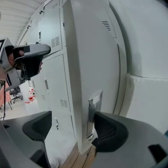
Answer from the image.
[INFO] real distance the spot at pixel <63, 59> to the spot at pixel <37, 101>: 69.5 cm.
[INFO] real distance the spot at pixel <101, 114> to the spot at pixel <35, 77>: 65.0 cm.
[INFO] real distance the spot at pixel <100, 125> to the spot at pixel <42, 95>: 62.0 cm.
